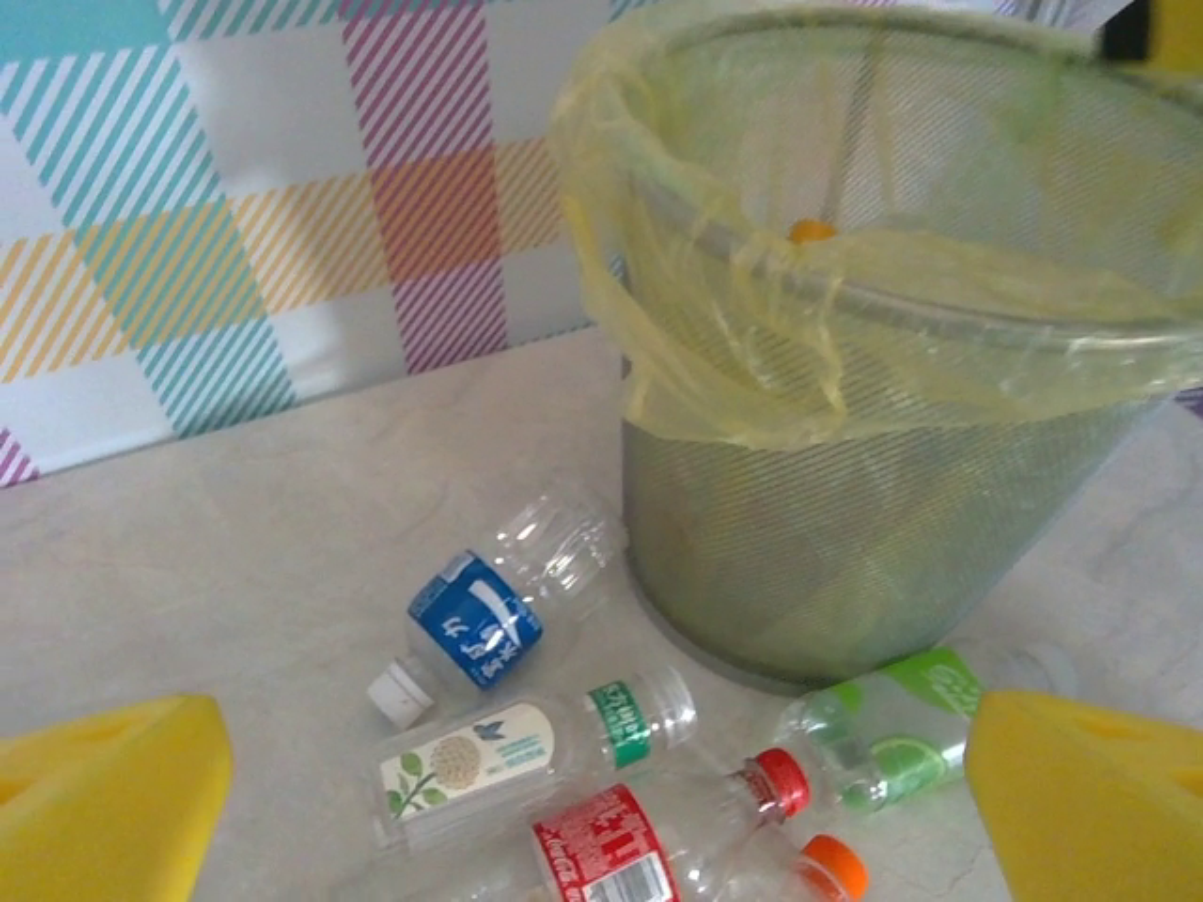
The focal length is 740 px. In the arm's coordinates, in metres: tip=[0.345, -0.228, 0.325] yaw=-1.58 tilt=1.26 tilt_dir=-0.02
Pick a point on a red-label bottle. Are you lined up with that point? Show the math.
Red-label bottle: at (611, 846)
Spot straight below the gripper: below the picture
Offset right in the picture ≈ 0.019 m
Offset up in the picture ≈ 0.062 m
Picture right, in the arm's axes = (cos(yaw), sin(yaw)) = (cos(-1.58), sin(-1.58)) = (-0.009, -1.000)
Picture up, in the arm's axes = (-sin(yaw), cos(yaw)) = (1.000, -0.009)
Move = offset right × picture right + offset up × picture up = 0.019 × (-0.009, -1.000) + 0.062 × (1.000, -0.009) = (0.062, -0.020) m
New position = tip + move = (0.345, -0.228) + (0.062, -0.020) = (0.407, -0.248) m
Length of the move = √(0.062² + (-0.020)²) = 0.065 m
Lined up (within 0.02 m)? 0.065 ≥ 0.02, so no
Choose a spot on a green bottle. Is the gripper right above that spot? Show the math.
Green bottle: at (901, 730)
Spot straight below the gripper: below the picture
Offset right in the picture ≈ 0.157 m
Offset up in the picture ≈ 0.114 m
Picture right, in the arm's axes = (cos(yaw), sin(yaw)) = (cos(-1.58), sin(-1.58)) = (-0.009, -1.000)
Picture up, in the arm's axes = (-sin(yaw), cos(yaw)) = (1.000, -0.009)
Move = offset right × picture right + offset up × picture up = 0.157 × (-0.009, -1.000) + 0.114 × (1.000, -0.009) = (0.113, -0.158) m
New position = tip + move = (0.345, -0.228) + (0.113, -0.158) = (0.458, -0.386) m
Length of the move = √(0.113² + (-0.158)²) = 0.194 m
Lined up (within 0.02 m)? 0.194 ≥ 0.02, so no
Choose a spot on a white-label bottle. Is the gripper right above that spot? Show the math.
White-label bottle: at (536, 737)
Spot straight below the gripper: below the picture
Offset right in the picture ≈ -0.014 m
Offset up in the picture ≈ 0.109 m
Picture right, in the arm's axes = (cos(yaw), sin(yaw)) = (cos(-1.58), sin(-1.58)) = (-0.009, -1.000)
Picture up, in the arm's axes = (-sin(yaw), cos(yaw)) = (1.000, -0.009)
Move = offset right × picture right + offset up × picture up = -0.014 × (-0.009, -1.000) + 0.109 × (1.000, -0.009) = (0.109, 0.013) m
New position = tip + move = (0.345, -0.228) + (0.109, 0.013) = (0.454, -0.215) m
Length of the move = √(0.109² + 0.013²) = 0.110 m
Lined up (within 0.02 m)? 0.110 ≥ 0.02, so no
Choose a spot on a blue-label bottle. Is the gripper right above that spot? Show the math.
Blue-label bottle: at (485, 611)
Spot straight below the gripper: below the picture
Offset right in the picture ≈ -0.044 m
Offset up in the picture ≈ 0.175 m
Picture right, in the arm's axes = (cos(yaw), sin(yaw)) = (cos(-1.58), sin(-1.58)) = (-0.009, -1.000)
Picture up, in the arm's axes = (-sin(yaw), cos(yaw)) = (1.000, -0.009)
Move = offset right × picture right + offset up × picture up = -0.044 × (-0.009, -1.000) + 0.175 × (1.000, -0.009) = (0.175, 0.042) m
New position = tip + move = (0.345, -0.228) + (0.175, 0.042) = (0.520, -0.186) m
Length of the move = √(0.175² + 0.042²) = 0.180 m
Lined up (within 0.02 m)? 0.180 ≥ 0.02, so no
